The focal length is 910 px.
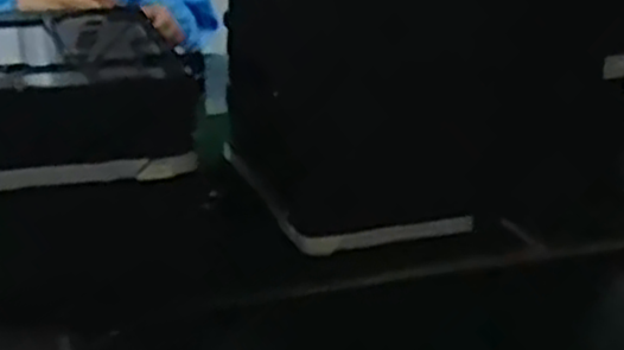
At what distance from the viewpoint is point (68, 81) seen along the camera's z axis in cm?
63.8

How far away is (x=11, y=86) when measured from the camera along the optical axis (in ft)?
2.078

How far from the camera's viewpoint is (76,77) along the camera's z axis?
0.644m

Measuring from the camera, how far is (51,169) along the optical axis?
25.17 inches

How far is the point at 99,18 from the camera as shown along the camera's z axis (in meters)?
0.835

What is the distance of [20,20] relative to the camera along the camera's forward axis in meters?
0.805

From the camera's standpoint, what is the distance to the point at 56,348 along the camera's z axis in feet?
1.953
